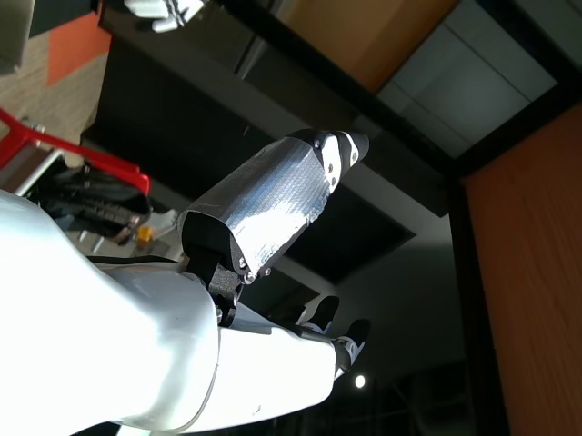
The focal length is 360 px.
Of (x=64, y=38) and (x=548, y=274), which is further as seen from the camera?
(x=64, y=38)

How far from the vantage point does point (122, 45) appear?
238.0 centimetres

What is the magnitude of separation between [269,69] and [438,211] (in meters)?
1.435

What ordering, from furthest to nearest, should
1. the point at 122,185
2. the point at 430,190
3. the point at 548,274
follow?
1. the point at 430,190
2. the point at 122,185
3. the point at 548,274

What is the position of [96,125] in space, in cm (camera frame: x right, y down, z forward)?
(-166.8, -80.2, 299.9)

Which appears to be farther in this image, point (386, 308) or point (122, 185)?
point (386, 308)

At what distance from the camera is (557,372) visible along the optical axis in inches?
16.50

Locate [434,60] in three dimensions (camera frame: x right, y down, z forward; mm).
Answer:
(761, -870, 1926)

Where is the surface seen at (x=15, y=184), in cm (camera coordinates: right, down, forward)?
(-85.8, -11.0, 108.8)

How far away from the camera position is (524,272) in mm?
529

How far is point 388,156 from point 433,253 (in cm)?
80.3

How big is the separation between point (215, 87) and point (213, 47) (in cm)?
25.8

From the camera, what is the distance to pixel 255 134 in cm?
251.0

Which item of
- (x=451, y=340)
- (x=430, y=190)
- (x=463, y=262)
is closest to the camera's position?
(x=463, y=262)

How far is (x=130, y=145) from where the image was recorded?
3.040 m

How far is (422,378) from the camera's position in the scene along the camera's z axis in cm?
382.8

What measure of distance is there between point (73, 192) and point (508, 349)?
1.312 meters

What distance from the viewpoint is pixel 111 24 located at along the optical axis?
7.203ft

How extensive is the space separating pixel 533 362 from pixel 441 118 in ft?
6.322

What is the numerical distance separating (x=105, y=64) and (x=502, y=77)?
2567 mm

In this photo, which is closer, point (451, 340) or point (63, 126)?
point (63, 126)

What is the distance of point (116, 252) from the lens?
3.777 metres

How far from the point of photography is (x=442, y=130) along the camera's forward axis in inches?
85.00
